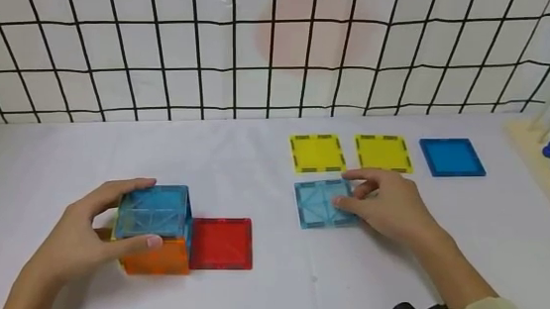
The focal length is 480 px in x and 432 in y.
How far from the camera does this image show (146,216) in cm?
53.8

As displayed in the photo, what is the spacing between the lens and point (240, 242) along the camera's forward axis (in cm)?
60.9

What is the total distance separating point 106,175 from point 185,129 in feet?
0.470

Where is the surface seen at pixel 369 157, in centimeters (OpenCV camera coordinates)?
(13.7, 0.4, 72.0)

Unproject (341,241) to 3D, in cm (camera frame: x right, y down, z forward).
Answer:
(8.2, 12.0, 62.1)

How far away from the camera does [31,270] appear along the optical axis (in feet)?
1.542

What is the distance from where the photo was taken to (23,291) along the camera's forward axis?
0.455m

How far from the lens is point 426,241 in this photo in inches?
21.03

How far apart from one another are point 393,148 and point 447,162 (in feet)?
0.253

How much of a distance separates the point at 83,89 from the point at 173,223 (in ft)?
1.024

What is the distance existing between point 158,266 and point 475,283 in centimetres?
33.6

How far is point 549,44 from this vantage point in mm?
688

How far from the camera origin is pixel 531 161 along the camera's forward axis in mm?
717

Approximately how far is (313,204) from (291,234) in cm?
5.8

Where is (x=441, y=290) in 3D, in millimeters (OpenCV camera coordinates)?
(168, 154, 521)

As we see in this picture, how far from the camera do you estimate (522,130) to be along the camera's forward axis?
0.746 metres

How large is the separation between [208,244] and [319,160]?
0.707 feet

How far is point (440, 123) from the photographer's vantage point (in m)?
0.770
